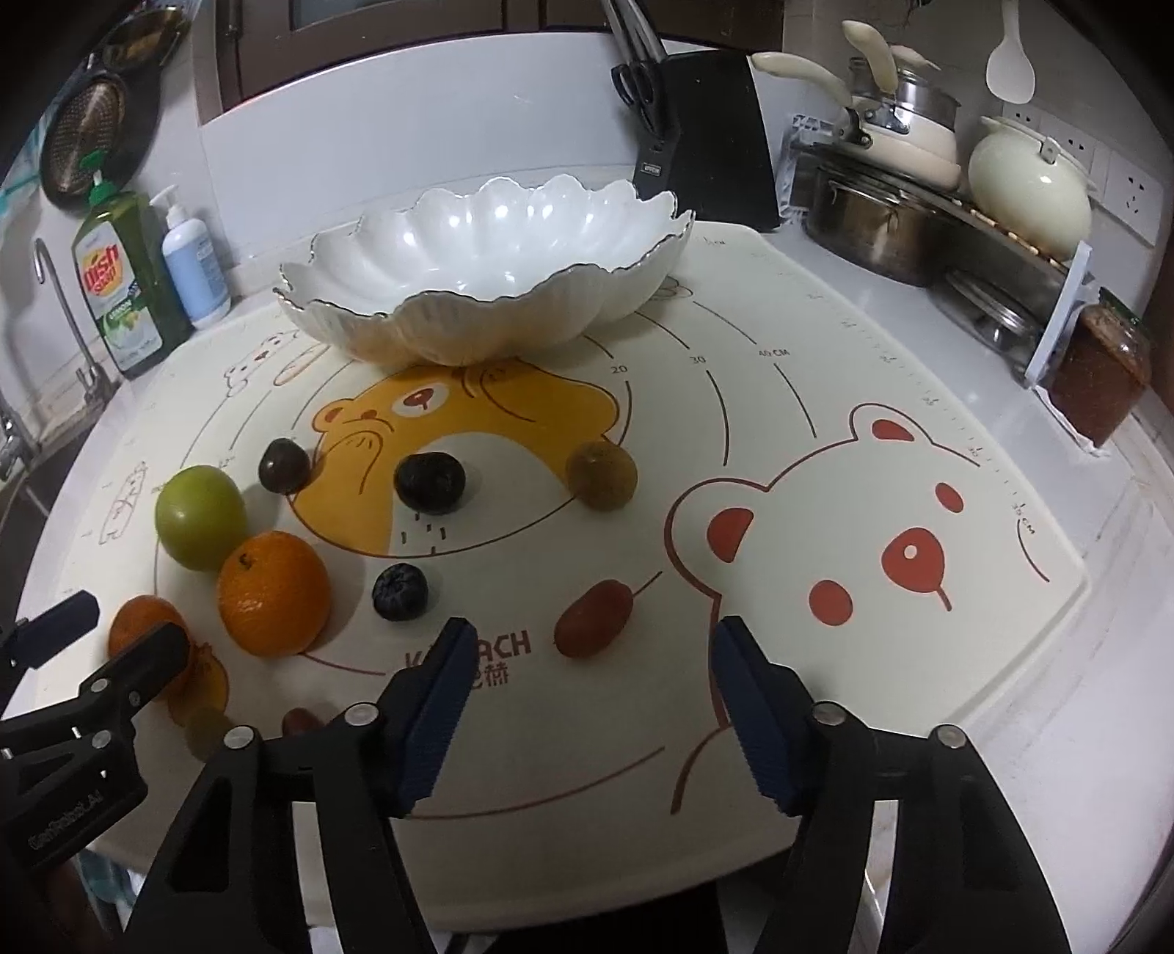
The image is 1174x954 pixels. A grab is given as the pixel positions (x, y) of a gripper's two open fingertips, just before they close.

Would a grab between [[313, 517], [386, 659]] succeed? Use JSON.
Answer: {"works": false, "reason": "slips"}

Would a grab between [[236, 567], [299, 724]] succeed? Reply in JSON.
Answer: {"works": true}

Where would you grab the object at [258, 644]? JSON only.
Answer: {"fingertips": [[232, 690], [368, 553]]}

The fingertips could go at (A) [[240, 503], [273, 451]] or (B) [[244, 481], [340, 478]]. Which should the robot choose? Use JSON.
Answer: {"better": "B", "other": "misses"}

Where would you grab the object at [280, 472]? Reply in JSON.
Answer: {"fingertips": [[252, 507], [327, 449]]}

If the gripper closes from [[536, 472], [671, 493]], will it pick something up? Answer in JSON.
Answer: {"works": true}

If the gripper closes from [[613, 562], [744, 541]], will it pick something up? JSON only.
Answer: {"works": false, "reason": "misses"}

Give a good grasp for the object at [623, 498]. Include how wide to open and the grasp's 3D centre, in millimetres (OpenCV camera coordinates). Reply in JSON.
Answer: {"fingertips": [[528, 491], [672, 487]], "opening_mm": 59, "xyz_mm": [3, -6, 182]}

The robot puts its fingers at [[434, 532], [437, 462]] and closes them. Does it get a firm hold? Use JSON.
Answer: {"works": true}

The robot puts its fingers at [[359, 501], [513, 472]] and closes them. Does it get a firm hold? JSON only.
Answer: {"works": true}

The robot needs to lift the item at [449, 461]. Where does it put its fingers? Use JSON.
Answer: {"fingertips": [[379, 519], [490, 468]]}

